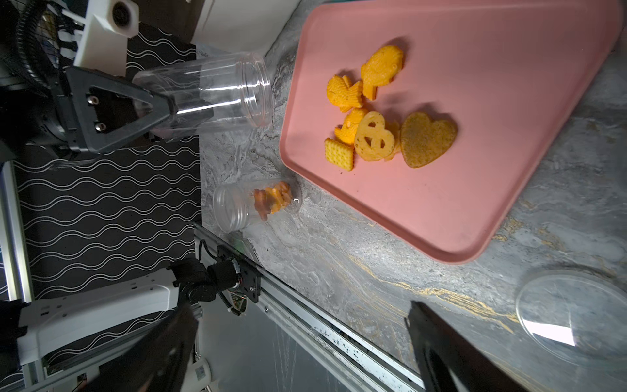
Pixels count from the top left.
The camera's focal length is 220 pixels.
Horizontal alignment with the pink tray @ (504, 61) requires moving which way, left or right?
I'm going with right.
what is distance of the pink tray @ (504, 61) to the camera
It's roughly 18.5 cm from the lens.
